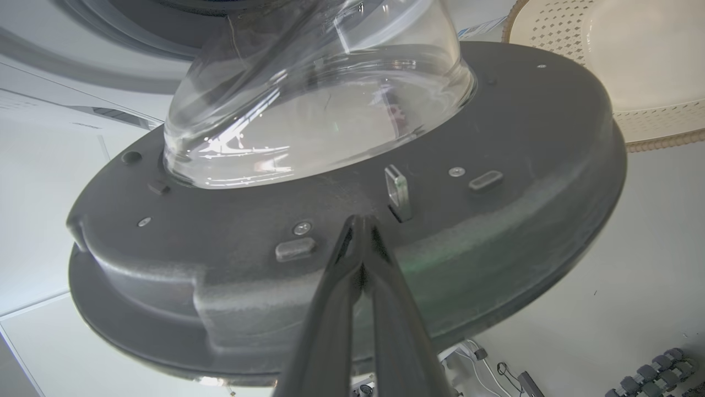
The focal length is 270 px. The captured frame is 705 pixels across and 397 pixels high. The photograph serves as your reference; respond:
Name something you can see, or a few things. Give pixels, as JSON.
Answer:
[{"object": "metal latch", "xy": [397, 189]}]

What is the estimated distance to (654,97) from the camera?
34.3cm

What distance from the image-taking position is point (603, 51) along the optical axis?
35.3 centimetres

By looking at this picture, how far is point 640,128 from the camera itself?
35.4 cm

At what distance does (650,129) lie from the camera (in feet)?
1.136

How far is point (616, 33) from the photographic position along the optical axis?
13.28 inches

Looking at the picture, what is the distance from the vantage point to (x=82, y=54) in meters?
0.276

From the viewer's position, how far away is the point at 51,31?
23.3 cm
